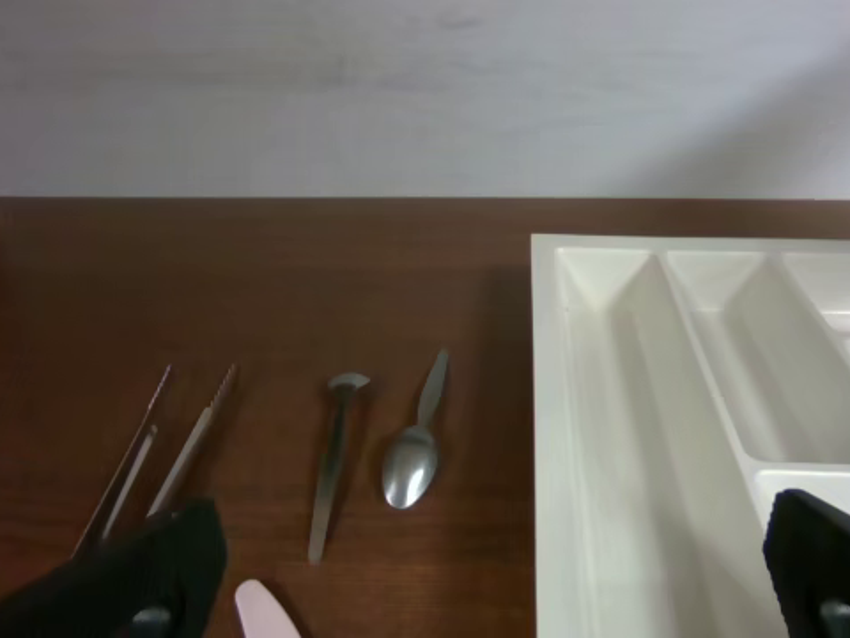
can u tell if the tray near <751, 360> is left or right of gripper Answer: Right.
Depth of the tray near <751, 360> from the viewer? Answer: Approx. 15.6 in.
